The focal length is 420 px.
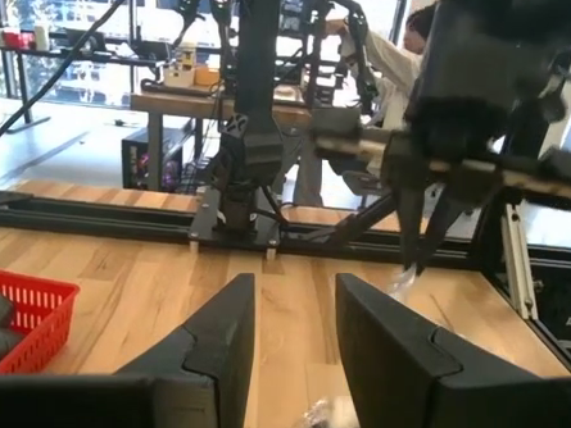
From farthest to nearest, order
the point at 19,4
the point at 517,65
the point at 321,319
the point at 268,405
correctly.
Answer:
the point at 19,4 → the point at 321,319 → the point at 268,405 → the point at 517,65

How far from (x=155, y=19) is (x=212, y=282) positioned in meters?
3.80

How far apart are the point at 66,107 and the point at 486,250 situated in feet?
15.36

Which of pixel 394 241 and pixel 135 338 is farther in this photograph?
pixel 394 241

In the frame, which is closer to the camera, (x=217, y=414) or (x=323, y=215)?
(x=217, y=414)

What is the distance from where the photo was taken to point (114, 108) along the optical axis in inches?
167.67

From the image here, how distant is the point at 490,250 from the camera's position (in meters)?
0.60

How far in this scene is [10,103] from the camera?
158.27 inches

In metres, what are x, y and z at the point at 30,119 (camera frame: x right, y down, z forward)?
(-2.635, -0.973, 4.129)

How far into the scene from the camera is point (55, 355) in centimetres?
36.2

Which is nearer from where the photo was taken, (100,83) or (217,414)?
(217,414)

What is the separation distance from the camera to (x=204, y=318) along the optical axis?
7.5 cm

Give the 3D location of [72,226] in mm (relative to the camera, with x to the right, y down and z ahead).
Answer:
(-303, 17, 572)

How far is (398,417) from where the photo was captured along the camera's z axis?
0.229 ft

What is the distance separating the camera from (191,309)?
452mm

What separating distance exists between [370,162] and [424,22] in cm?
12.7

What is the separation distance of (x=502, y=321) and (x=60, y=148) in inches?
150.75

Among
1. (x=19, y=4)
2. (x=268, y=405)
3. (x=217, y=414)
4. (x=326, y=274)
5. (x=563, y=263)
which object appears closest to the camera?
(x=217, y=414)

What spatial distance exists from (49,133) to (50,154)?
0.69 meters

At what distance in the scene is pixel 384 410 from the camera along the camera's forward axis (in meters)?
0.07

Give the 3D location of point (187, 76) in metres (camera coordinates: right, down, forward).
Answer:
(-0.482, -0.678, 2.027)

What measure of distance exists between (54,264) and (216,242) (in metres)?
0.20

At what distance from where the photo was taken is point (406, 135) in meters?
0.28
